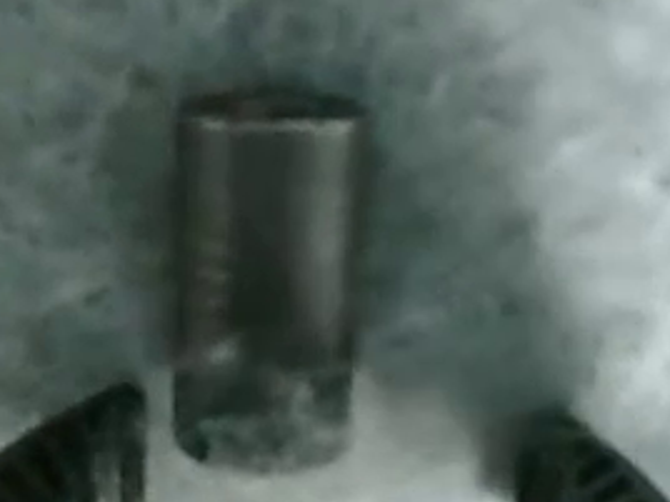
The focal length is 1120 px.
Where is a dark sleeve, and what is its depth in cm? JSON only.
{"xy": [266, 268], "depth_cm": 10.4}
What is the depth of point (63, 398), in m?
0.121
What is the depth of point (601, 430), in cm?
11.7
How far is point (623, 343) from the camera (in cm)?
11.5
